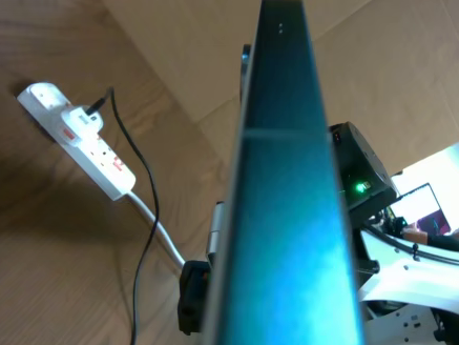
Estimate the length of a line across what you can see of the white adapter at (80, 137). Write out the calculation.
Real size ≈ 7.1 cm
Edge pixels: (66, 150), (101, 118)
Size in the image = √((101 - 66)² + (150 - 118)²) = 47 px
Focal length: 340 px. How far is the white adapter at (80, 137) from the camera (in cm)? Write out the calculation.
Distance from the camera = focal length × real size / size in the image = 340 × 7.1 / 47 = 51.4 cm
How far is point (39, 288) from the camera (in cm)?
39.4
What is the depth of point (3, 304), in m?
0.356
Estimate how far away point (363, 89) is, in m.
0.839
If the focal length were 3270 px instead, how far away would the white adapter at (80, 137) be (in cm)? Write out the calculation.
Distance from the camera = focal length × real size / size in the image = 3270 × 7.1 / 47 = 494.0 cm
